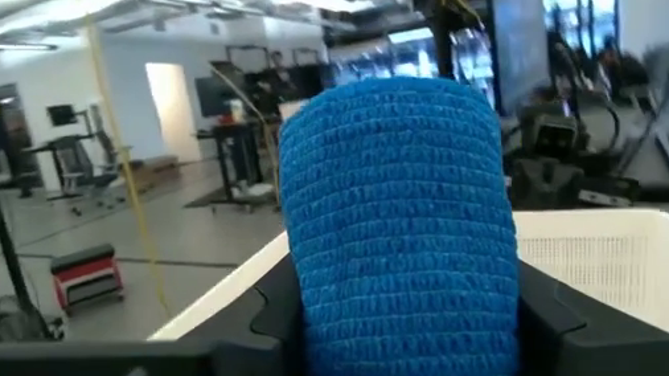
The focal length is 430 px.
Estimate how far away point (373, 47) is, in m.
5.423
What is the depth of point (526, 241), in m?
0.422
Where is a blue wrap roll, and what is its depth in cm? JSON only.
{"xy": [398, 233], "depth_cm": 6.8}
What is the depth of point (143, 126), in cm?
531.0
